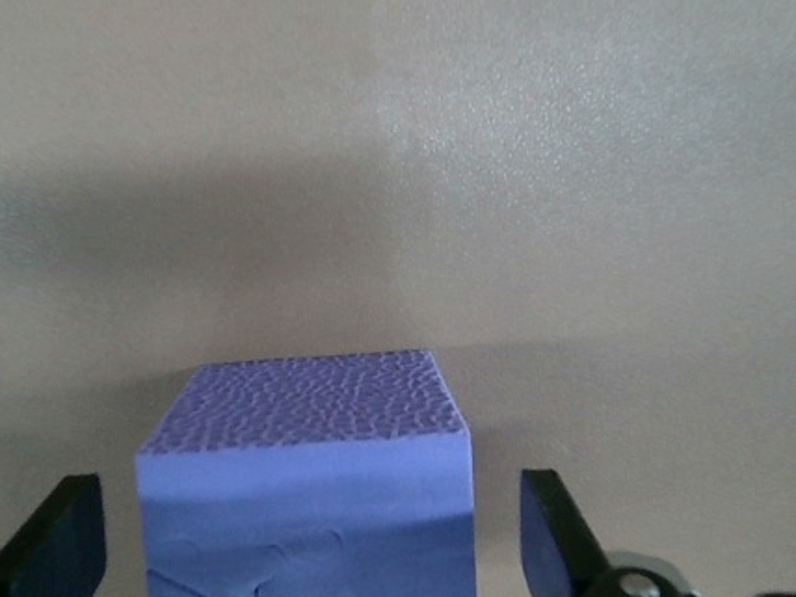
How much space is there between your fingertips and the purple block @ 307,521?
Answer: 3.3 centimeters
